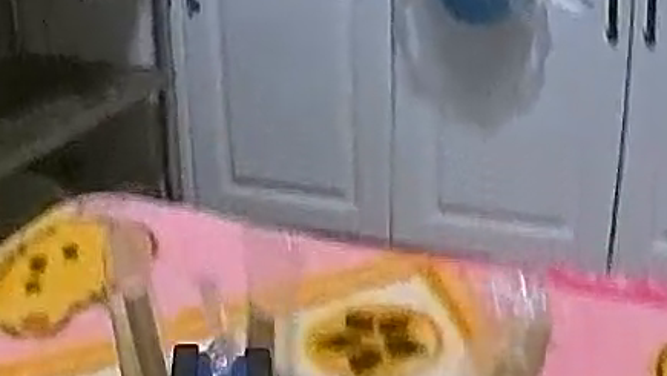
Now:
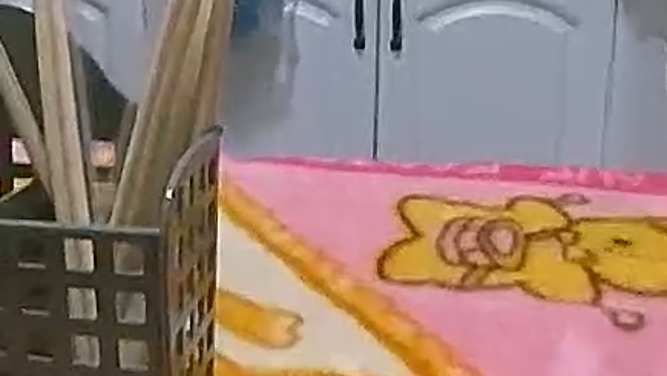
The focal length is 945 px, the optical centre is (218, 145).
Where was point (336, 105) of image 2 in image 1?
[586, 95]
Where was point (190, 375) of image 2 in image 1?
out of view
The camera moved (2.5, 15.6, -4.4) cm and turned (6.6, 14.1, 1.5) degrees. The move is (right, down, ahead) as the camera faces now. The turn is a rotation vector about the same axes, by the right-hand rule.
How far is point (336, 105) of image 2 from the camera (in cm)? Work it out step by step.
Match in image 1: (586, 95)
Lens distortion: too large to triangulate
Estimated depth ≈ 162.8 cm
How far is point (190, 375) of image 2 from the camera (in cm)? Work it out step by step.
Match in image 1: out of view, so can't triangulate
Estimated depth ≈ 29.1 cm
